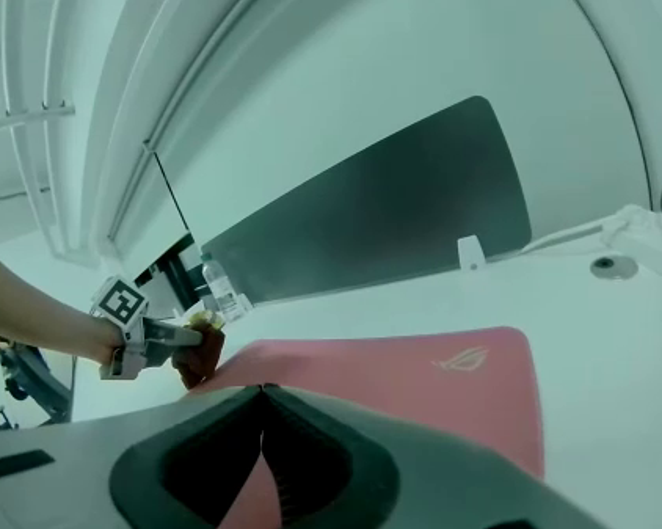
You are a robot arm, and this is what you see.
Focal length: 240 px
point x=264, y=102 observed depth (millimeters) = 705
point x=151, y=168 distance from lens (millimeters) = 1132
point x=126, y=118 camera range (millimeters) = 784
